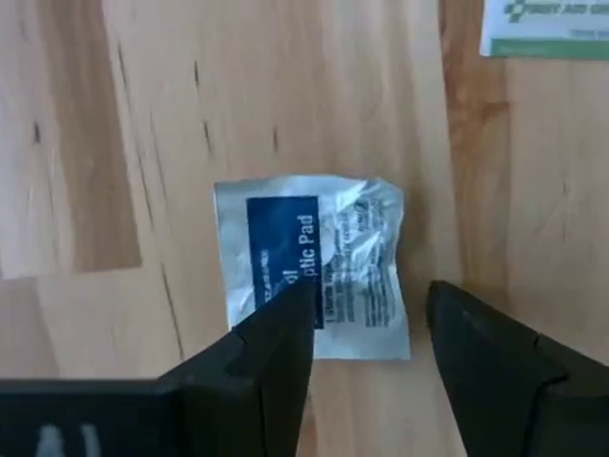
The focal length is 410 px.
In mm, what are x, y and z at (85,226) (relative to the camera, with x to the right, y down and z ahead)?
(-60, -1, 119)

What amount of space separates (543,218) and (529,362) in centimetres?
4.9

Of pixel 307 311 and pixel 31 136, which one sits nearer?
pixel 307 311

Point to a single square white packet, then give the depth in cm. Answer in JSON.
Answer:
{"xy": [314, 264], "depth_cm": 10.4}

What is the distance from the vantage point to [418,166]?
10.1cm

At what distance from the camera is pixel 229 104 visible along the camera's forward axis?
108 mm

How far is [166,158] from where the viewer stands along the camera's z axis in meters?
0.112

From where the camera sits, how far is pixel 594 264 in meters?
0.095

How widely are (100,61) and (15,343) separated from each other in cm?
8.4

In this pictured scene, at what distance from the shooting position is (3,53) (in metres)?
0.117

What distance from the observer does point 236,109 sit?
10.8 cm

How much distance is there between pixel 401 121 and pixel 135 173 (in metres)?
0.072

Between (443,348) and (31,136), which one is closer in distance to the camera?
(443,348)

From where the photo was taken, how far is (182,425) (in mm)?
35

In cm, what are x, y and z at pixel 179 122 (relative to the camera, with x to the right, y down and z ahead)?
(-3.2, -2.8, 11.1)

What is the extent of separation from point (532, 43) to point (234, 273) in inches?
3.64

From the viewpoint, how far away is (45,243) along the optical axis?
0.398ft
